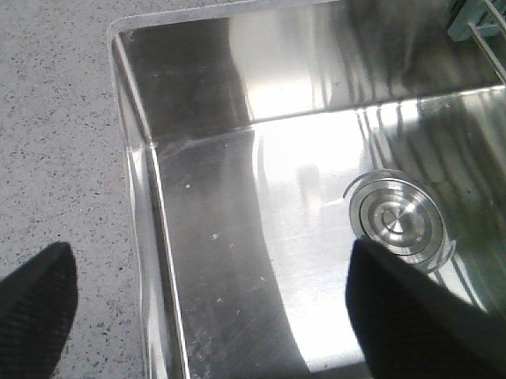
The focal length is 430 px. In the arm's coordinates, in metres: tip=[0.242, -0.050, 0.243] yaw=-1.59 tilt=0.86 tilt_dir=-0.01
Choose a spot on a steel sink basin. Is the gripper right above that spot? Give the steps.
Steel sink basin: pixel (233, 233)
Where the gripper would land: (204, 357)
Error right in the picture ≈ 0.032 m
Error up in the picture ≈ 0.132 m
Picture right, in the arm's axes = (cos(yaw), sin(yaw)) = (cos(-1.59), sin(-1.59)) = (-0.019, -1.000)
Picture up, in the arm's axes = (-sin(yaw), cos(yaw)) = (1.000, -0.019)
Move = error right * picture right + error up * picture up = 0.032 * (-0.019, -1.000) + 0.132 * (1.000, -0.019) = (0.131, -0.035) m
Target = tip + move = (0.242, -0.050) + (0.131, -0.035) = (0.373, -0.085) m
Length of the move = sqrt(0.131^2 + (-0.035)^2) = 0.136 m
Lined up (within 0.02 m)? 0.136 >= 0.02, so no
